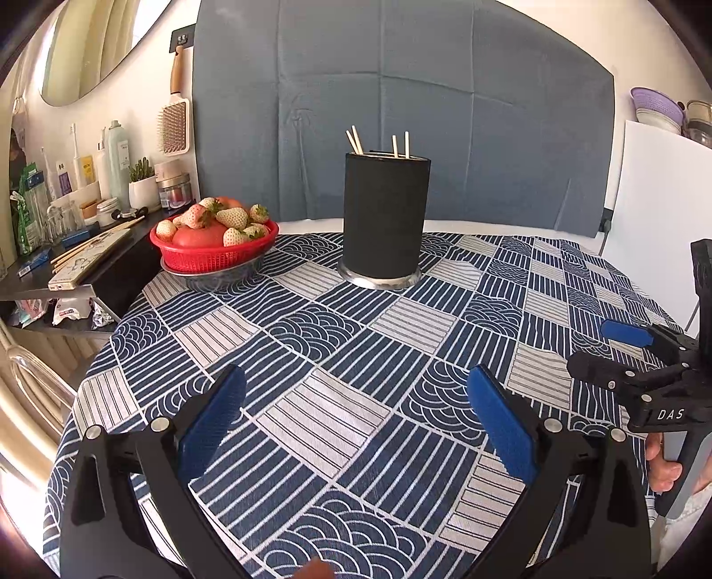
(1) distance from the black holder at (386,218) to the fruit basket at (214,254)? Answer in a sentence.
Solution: The distance of the black holder from the fruit basket is about 0.195 m.
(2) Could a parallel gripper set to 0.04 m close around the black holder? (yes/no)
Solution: no
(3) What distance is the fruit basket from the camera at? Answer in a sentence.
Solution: In this image, the depth of the fruit basket is roughly 0.265 m.
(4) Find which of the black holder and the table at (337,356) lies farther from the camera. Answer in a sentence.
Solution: Measured from the camera, the farther of the black holder and the table is the black holder.
